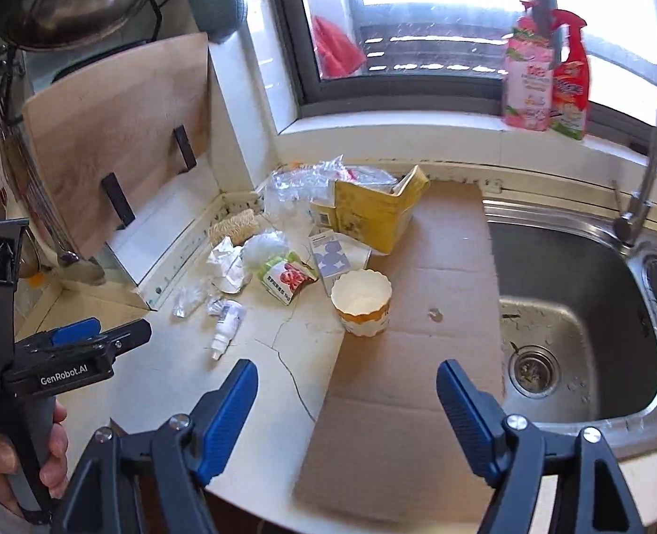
Q1. Tell me the distance from the camera to the point at <390, 121>.
A1. The depth is 484 mm.

Q2. Of the two, the point at <305, 399> and the point at <556, 176>, which one is farther back?
A2. The more distant is the point at <556, 176>.

Q3. Please report the distance between the lens and the point at <491, 375>.
A3. Roughly 218 mm.

Q4. Please verify whether the lens is less than 360 mm from the point at <434, 470>. Reply YES or NO.
A4. YES

Q5. How far is the point at <593, 289> from where the picture was taken?
A5. 361 mm from the camera.

Q6. What's the depth to the point at <442, 186>?
A6. Looks like 470 mm.

